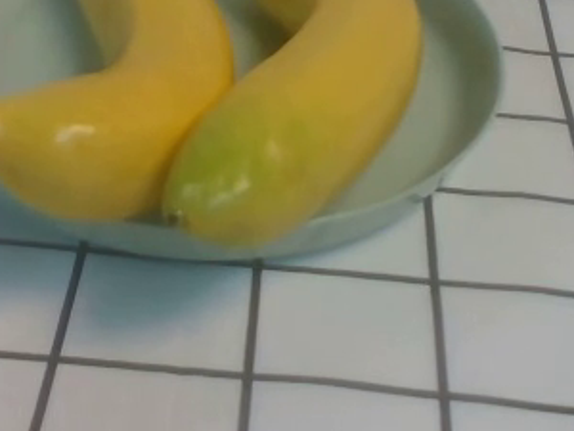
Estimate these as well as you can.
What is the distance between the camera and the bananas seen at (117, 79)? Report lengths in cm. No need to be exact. 31
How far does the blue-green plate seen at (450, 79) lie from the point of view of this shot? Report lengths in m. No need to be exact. 0.40
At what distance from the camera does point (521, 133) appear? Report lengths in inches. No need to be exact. 15
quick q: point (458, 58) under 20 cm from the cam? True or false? false
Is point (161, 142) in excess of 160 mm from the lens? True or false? true
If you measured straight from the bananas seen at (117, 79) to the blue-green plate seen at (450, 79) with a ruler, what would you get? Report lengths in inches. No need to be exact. 5
